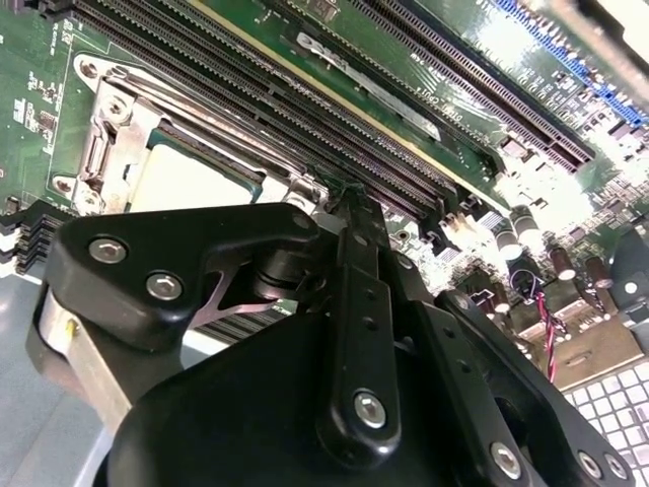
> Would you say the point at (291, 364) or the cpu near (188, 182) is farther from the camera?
the cpu near (188, 182)
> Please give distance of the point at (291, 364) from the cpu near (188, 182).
9.6 cm
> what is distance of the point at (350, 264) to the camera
10.4 cm
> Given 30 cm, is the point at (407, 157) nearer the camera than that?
yep
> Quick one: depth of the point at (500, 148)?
13.6 cm
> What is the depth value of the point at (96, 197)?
16.0 cm
